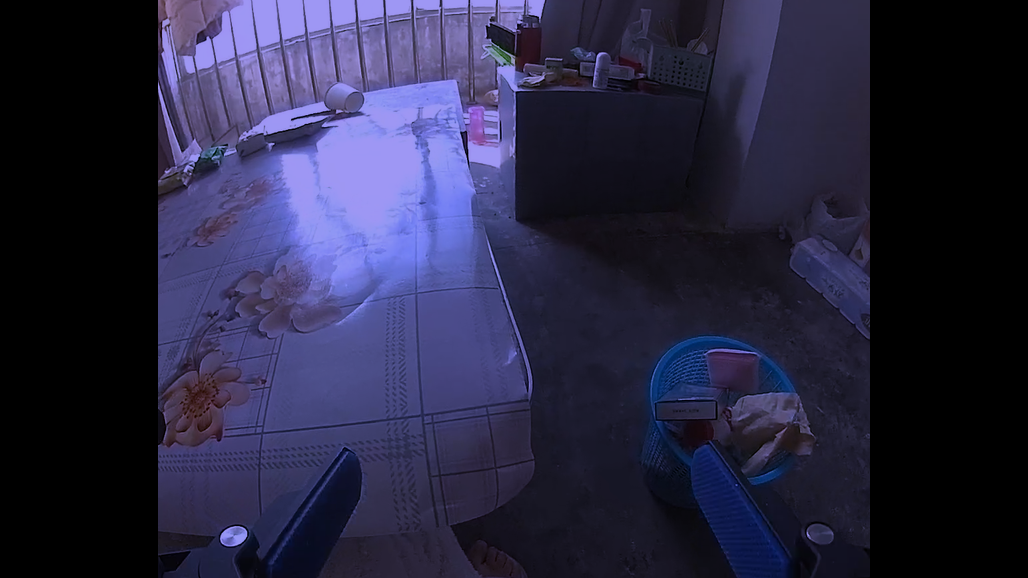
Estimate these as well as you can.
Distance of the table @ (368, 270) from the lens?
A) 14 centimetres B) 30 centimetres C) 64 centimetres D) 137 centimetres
B
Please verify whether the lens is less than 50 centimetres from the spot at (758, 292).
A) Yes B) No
B
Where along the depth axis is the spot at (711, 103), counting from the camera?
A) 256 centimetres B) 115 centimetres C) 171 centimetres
B
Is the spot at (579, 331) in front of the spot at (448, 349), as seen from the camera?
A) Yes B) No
B
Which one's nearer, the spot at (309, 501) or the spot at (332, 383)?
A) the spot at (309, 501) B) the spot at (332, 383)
A
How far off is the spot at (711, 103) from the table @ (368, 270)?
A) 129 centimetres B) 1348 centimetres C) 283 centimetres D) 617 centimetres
A
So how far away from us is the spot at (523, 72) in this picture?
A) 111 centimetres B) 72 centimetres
A
